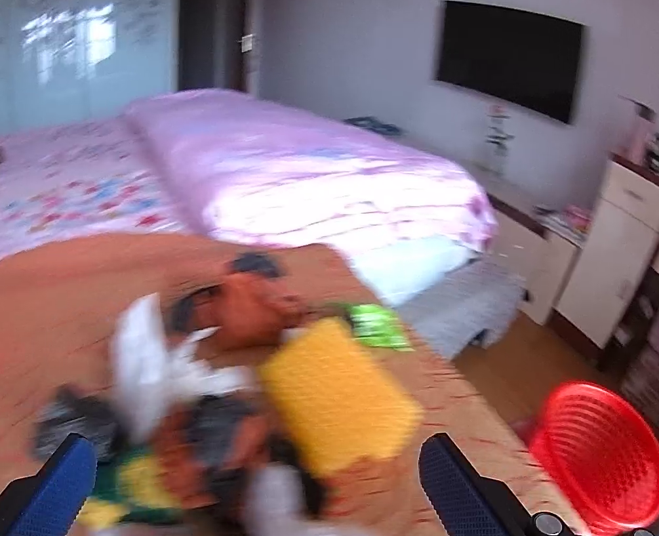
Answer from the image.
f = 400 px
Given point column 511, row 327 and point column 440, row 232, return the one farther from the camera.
point column 511, row 327

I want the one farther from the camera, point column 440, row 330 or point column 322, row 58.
point column 322, row 58

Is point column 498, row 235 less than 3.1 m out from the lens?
yes

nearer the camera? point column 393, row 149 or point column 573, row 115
point column 393, row 149

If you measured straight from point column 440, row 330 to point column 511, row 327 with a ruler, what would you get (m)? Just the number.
0.65

